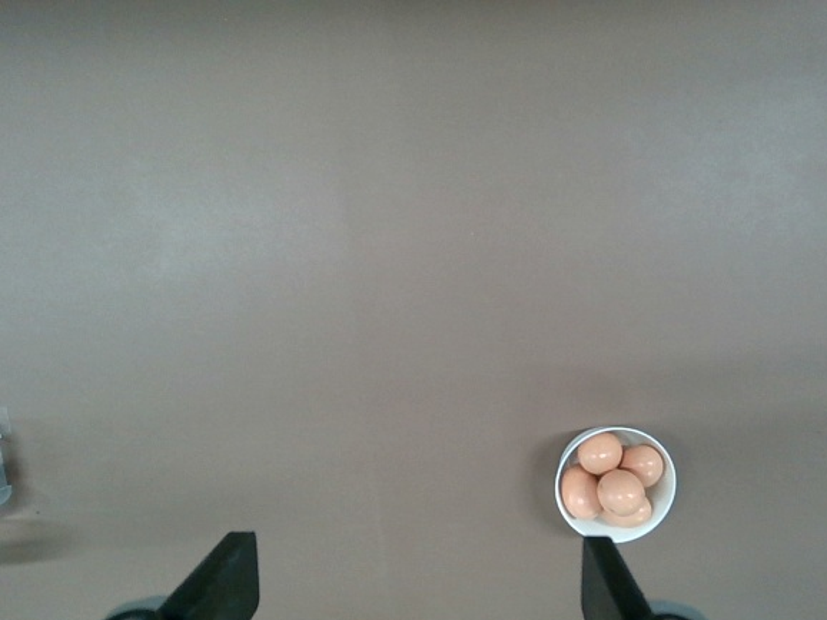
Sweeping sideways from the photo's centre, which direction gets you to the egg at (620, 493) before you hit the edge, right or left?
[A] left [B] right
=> B
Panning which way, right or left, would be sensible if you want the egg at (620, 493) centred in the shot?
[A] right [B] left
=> A
